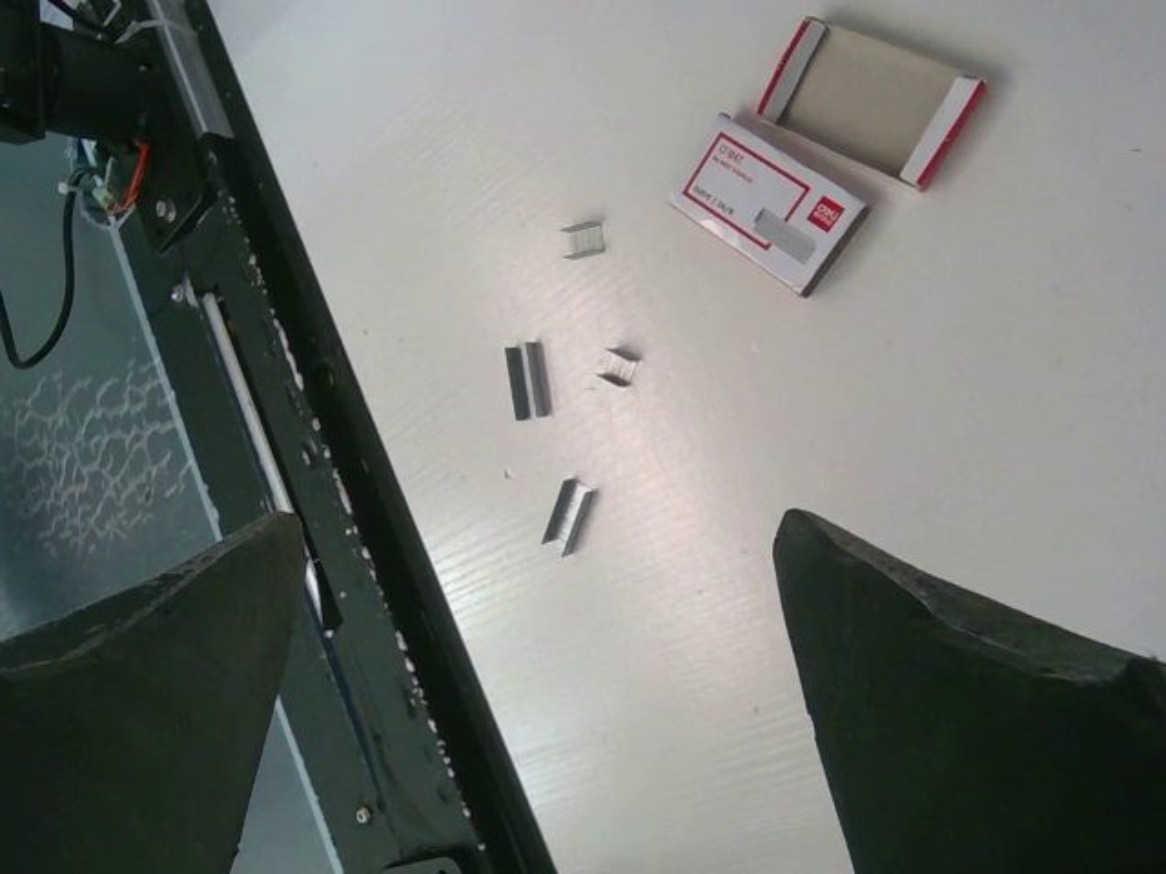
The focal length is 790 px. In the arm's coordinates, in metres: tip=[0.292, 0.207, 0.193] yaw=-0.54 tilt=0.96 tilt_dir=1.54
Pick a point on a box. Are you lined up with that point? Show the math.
Box: pixel (767, 203)
Where the gripper would land if lowered straight down: (817, 444)
Error right in the image ≈ -0.017 m
Error up in the image ≈ 0.090 m
Image right, in the arm's axes = (cos(yaw), sin(yaw)) = (cos(-0.54), sin(-0.54)) = (0.858, -0.514)
Image up, in the arm's axes = (-sin(yaw), cos(yaw)) = (0.514, 0.858)
Move = error right × image right + error up × image up = -0.017 × (0.858, -0.514) + 0.090 × (0.514, 0.858) = (0.032, 0.086) m
Target = tip + move = (0.292, 0.207) + (0.032, 0.086) = (0.324, 0.293) m
Distance to move = √(0.032² + 0.086²) = 0.092 m
Lined up (within 0.02 m)? 0.092 ≥ 0.02, so no
